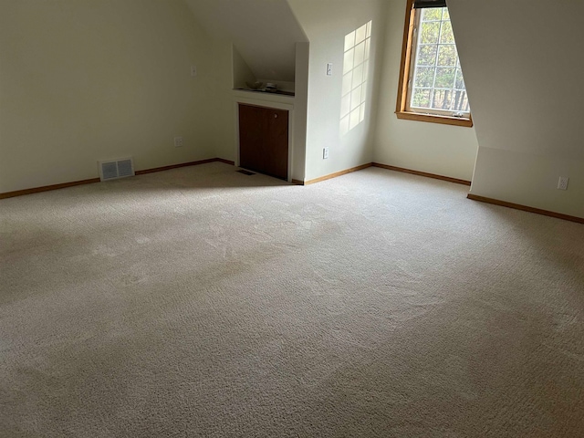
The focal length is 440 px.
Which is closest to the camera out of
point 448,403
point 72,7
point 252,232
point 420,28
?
point 448,403

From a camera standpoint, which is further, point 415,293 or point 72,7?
point 72,7

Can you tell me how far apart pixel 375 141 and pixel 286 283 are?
3290 mm

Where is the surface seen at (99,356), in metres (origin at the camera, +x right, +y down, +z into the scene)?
(-0.86, 0.61, 1.99)

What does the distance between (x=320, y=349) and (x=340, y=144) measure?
127 inches

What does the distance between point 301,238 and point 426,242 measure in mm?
930

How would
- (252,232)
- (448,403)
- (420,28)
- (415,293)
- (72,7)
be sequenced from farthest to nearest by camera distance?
(420,28)
(72,7)
(252,232)
(415,293)
(448,403)

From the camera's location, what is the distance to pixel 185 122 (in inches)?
205

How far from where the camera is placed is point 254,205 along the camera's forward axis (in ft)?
13.1

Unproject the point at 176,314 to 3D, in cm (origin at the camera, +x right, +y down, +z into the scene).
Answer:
(-60, 50, 232)

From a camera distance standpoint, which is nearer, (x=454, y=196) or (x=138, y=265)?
(x=138, y=265)

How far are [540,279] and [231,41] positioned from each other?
3.87 meters

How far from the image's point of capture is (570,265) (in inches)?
118

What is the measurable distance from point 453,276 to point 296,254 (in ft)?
3.37

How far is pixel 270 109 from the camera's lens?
473cm

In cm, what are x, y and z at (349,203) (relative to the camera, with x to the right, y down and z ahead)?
(54, -14, 412)

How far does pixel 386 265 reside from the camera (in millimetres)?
2910

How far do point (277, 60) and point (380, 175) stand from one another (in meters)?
1.72

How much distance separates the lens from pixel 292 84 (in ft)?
16.1

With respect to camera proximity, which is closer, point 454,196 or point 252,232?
point 252,232

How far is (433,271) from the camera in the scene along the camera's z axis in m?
2.86

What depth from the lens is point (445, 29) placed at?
4605 millimetres

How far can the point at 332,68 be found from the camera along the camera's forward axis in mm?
4477
